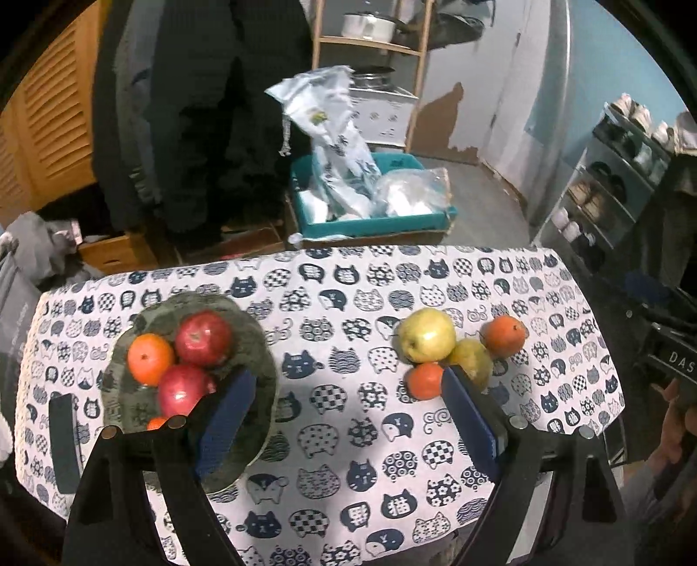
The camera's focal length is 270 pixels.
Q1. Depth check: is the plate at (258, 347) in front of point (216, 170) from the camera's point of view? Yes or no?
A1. Yes.

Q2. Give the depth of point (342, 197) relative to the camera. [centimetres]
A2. 53.8cm.

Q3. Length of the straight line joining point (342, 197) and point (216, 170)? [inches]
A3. 11.6in.

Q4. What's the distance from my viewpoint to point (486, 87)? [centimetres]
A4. 114.3cm.

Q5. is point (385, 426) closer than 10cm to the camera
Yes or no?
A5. No.

